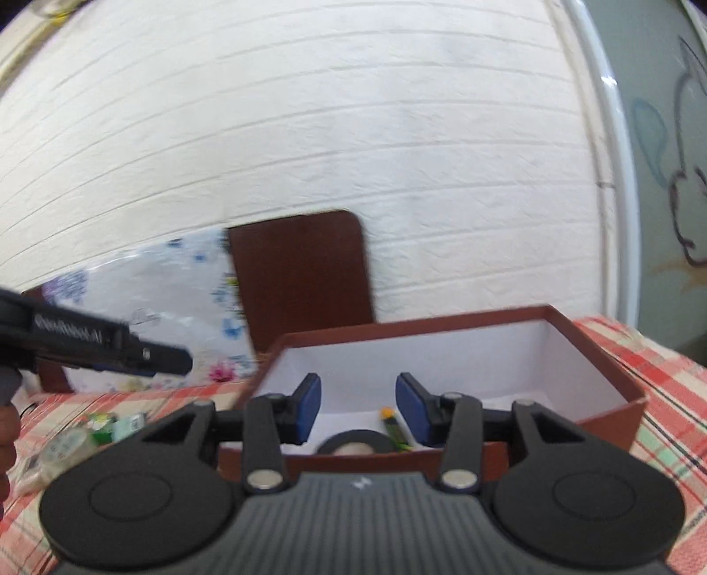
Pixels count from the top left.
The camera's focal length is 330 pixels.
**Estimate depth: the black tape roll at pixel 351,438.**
0.28 meters

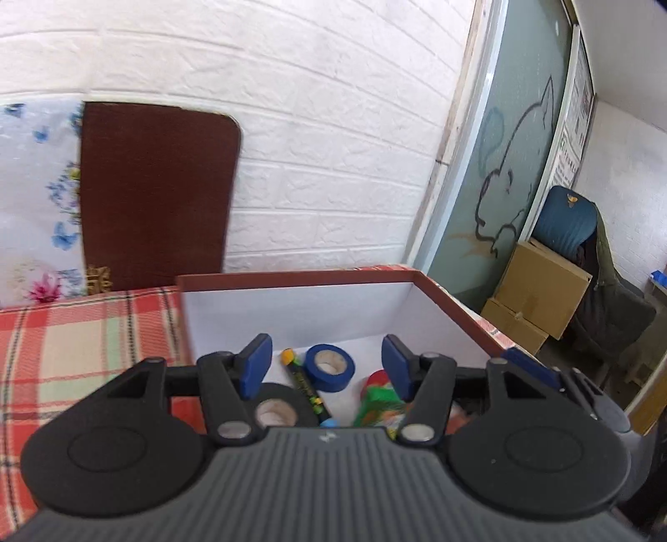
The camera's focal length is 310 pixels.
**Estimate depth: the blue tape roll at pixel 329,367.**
0.31 meters

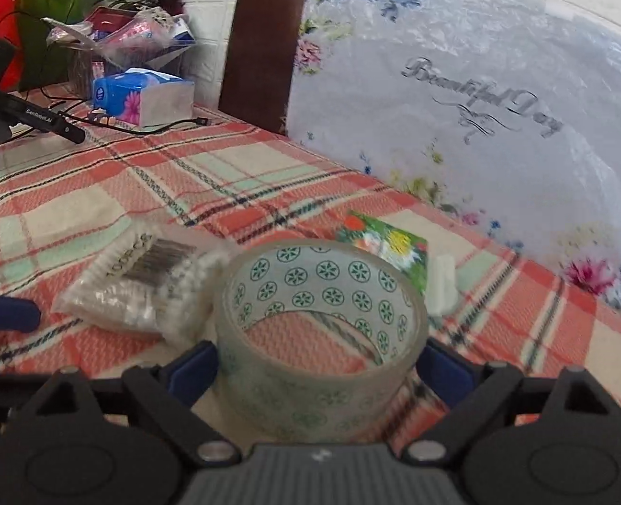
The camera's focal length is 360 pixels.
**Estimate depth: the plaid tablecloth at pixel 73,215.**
0.22 meters

